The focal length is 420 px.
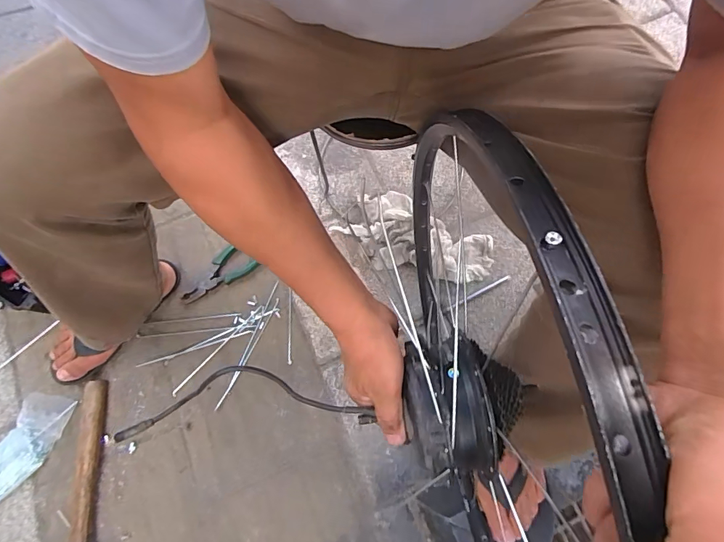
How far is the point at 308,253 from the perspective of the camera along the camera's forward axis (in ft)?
1.257

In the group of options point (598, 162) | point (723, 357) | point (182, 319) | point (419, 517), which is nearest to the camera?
point (723, 357)

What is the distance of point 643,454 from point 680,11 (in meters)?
1.132

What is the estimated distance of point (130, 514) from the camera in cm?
69.7

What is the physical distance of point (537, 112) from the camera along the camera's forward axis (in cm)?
35.2

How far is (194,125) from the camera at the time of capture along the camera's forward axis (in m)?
0.317

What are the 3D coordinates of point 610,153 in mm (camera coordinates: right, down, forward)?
(188, -90, 313)

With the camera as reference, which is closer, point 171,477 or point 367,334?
point 367,334

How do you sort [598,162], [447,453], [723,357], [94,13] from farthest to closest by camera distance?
[447,453], [598,162], [94,13], [723,357]

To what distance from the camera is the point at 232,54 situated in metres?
0.349

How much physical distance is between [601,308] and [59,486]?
0.867 m

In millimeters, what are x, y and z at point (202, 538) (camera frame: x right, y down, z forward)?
(-249, 415, 685)

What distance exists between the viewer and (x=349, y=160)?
856mm

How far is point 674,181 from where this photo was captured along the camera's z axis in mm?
247

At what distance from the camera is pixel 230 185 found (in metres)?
0.347

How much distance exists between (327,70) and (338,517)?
2.143ft

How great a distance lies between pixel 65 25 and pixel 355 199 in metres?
0.602

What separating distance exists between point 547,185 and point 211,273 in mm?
680

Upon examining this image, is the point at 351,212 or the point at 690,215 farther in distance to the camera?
the point at 351,212

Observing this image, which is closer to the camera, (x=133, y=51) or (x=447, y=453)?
(x=133, y=51)

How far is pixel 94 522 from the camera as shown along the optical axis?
0.701m

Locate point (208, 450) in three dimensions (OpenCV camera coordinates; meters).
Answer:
(-0.256, 0.299, 0.731)

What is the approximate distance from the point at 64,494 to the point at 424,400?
2.215 ft
